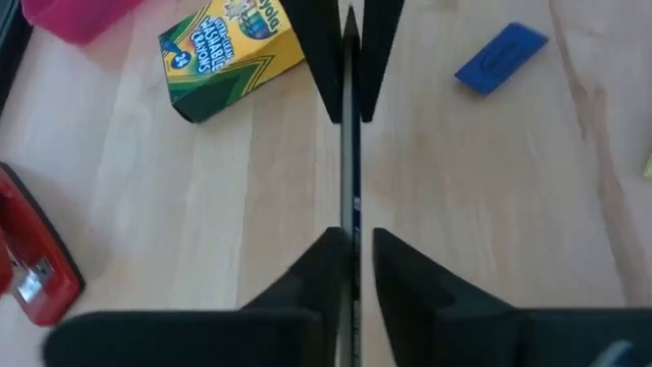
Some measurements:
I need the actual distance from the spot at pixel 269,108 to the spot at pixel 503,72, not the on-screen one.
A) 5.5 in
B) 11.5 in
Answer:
A) 5.5 in
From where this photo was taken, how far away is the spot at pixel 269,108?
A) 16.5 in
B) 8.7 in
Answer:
B) 8.7 in
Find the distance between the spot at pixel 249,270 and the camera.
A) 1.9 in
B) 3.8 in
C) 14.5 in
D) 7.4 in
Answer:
D) 7.4 in
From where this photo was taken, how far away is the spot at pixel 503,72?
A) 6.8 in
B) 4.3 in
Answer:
A) 6.8 in
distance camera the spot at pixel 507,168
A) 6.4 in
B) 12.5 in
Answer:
A) 6.4 in
